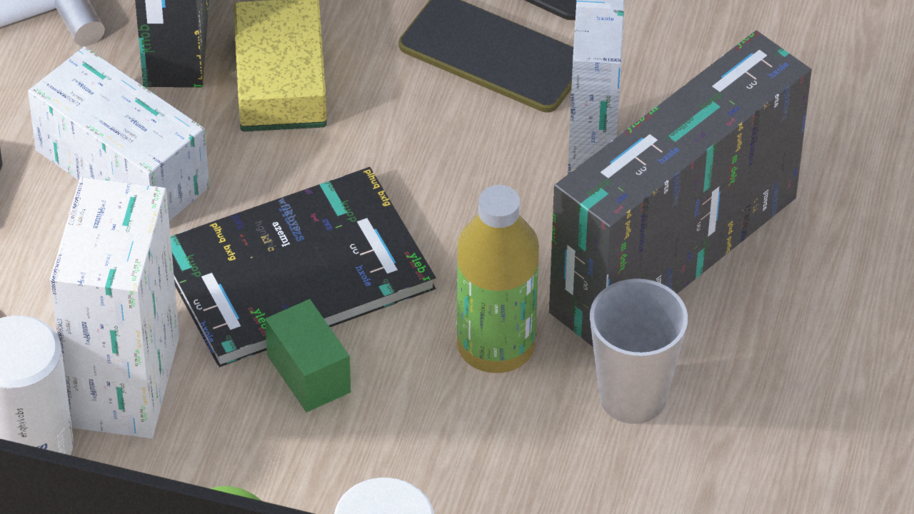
range to the block located at (x=308, y=355): 2.7 meters.
pixel (x=826, y=425) depth: 2.7 meters.
range to the cup located at (x=636, y=347): 2.7 meters.
the box located at (x=117, y=130) camera range: 2.8 meters.
estimated depth of the phone located at (x=491, y=52): 2.9 meters.
range the phone located at (x=491, y=52) to the cup located at (x=636, y=347): 0.3 meters.
